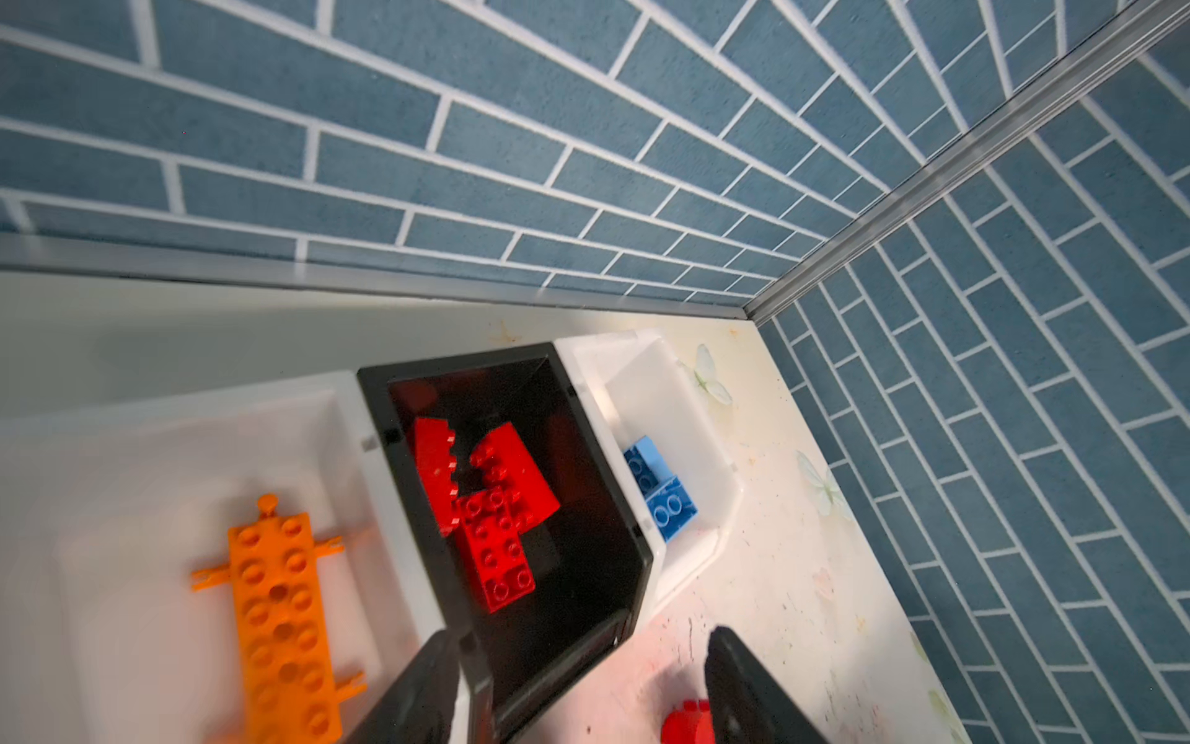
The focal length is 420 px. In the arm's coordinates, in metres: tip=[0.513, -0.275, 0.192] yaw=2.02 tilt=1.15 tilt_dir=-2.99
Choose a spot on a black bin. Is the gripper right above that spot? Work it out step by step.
Black bin: pixel (599, 508)
Where the gripper would land: (396, 671)
Offset right in the picture ~ 0.087 m
Offset up in the picture ~ 0.079 m
Picture right, in the arm's axes = (cos(yaw), sin(yaw)) = (cos(2.02), sin(2.02)) = (-0.434, 0.901)
Picture up, in the arm's axes = (-sin(yaw), cos(yaw)) = (-0.901, -0.434)
Move = offset right * picture right + offset up * picture up = 0.087 * (-0.434, 0.901) + 0.079 * (-0.901, -0.434) = (-0.109, 0.044) m
Target = tip + move = (0.513, -0.275) + (-0.109, 0.044) = (0.404, -0.231) m
Distance to move = sqrt((-0.109)**2 + 0.044**2) = 0.118 m
Lined up (within 0.02 m)? 0.118 >= 0.02, so no
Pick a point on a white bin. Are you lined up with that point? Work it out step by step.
White bin: pixel (651, 401)
Where the gripper would land: (396, 671)
Offset right in the picture ~ 0.159 m
Offset up in the picture ~ 0.190 m
Picture right, in the arm's axes = (cos(yaw), sin(yaw)) = (cos(2.02), sin(2.02)) = (-0.434, 0.901)
Picture up, in the arm's axes = (-sin(yaw), cos(yaw)) = (-0.901, -0.434)
Move = offset right * picture right + offset up * picture up = 0.159 * (-0.434, 0.901) + 0.190 * (-0.901, -0.434) = (-0.240, 0.061) m
Target = tip + move = (0.513, -0.275) + (-0.240, 0.061) = (0.273, -0.214) m
Distance to move = sqrt((-0.240)**2 + 0.061**2) = 0.248 m
Lined up (within 0.02 m)? 0.248 >= 0.02, so no
